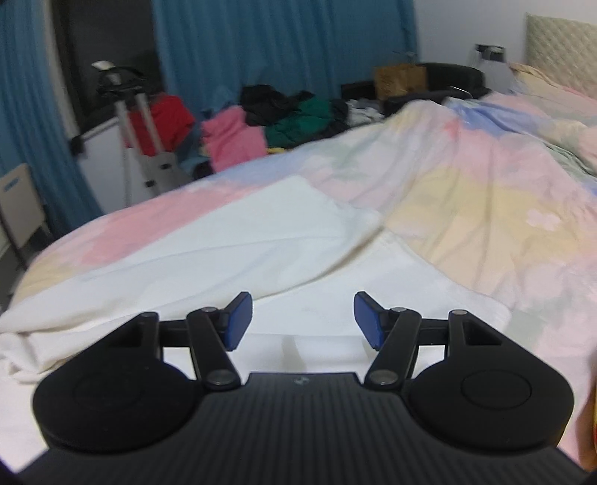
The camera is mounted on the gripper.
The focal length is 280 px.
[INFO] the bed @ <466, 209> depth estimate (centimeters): 40.7
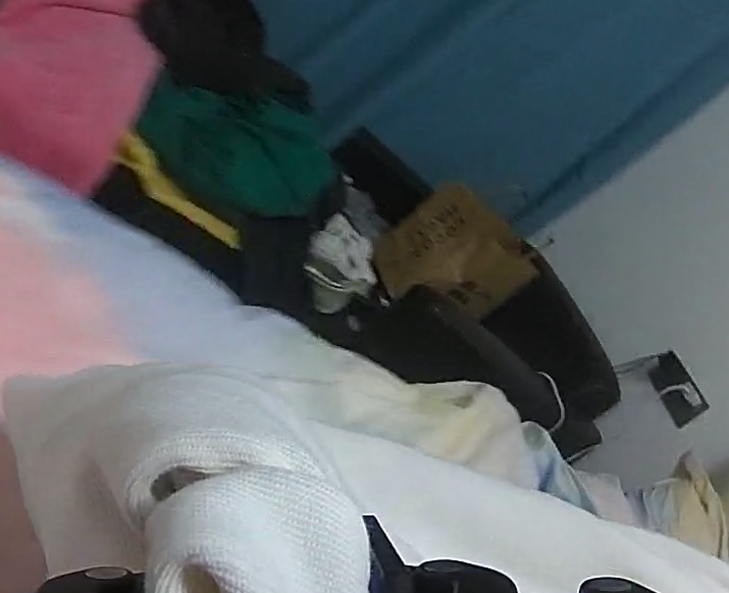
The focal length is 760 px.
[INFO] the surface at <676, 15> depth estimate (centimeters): 187.9
